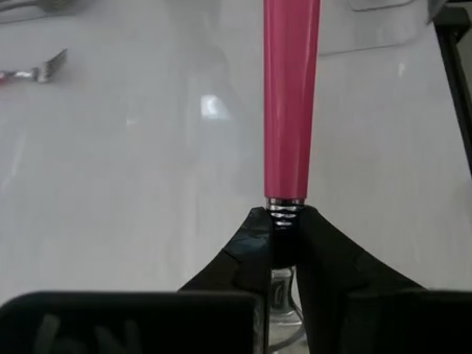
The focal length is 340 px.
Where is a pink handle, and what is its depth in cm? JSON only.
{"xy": [288, 187], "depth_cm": 9.8}
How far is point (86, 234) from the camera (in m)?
0.35
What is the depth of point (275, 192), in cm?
9.9
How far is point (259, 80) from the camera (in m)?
0.39
